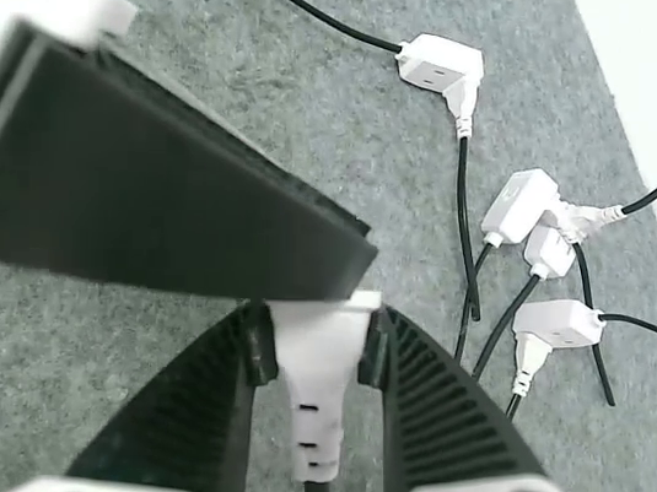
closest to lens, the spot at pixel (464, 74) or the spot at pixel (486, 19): The spot at pixel (464, 74)
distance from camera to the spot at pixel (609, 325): 0.416 meters
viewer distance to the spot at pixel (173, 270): 0.079 meters
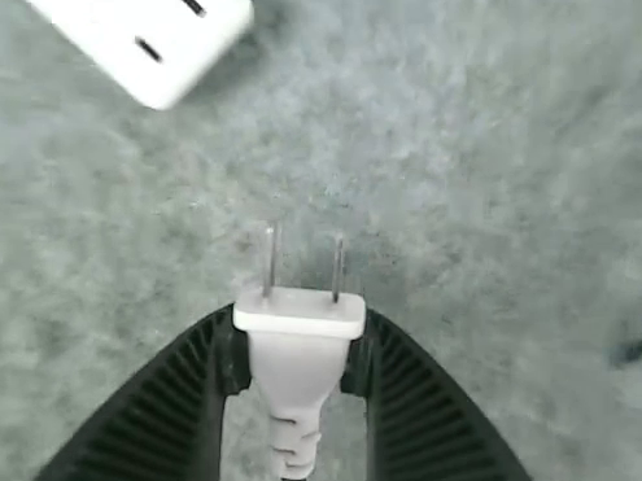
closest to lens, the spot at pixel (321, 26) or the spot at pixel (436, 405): The spot at pixel (436, 405)
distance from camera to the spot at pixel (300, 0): 0.132 meters
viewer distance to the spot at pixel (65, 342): 0.153 meters
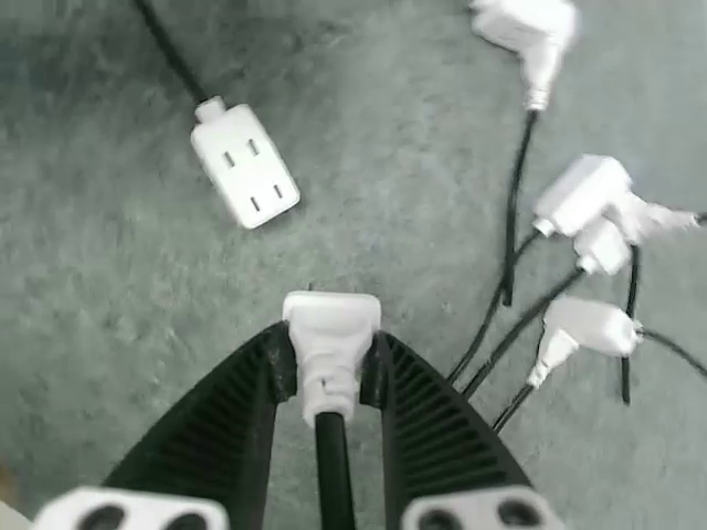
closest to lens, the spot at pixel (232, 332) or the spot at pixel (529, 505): The spot at pixel (529, 505)
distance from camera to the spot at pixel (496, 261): 0.305 meters
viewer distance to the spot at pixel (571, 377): 0.342 meters
